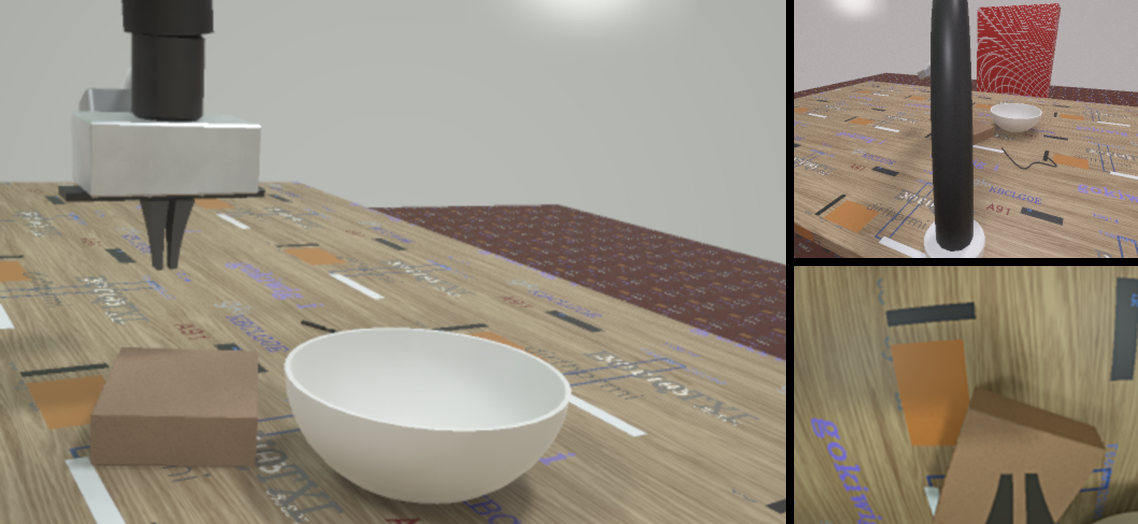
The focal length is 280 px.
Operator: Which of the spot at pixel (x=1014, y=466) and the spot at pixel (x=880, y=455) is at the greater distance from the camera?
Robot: the spot at pixel (x=880, y=455)
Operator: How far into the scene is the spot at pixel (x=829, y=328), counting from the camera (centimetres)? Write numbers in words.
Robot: eighteen centimetres
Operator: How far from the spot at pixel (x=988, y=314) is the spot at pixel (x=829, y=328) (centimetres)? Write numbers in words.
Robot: twelve centimetres
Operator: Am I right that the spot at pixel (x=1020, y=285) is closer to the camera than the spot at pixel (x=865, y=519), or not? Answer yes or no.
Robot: yes
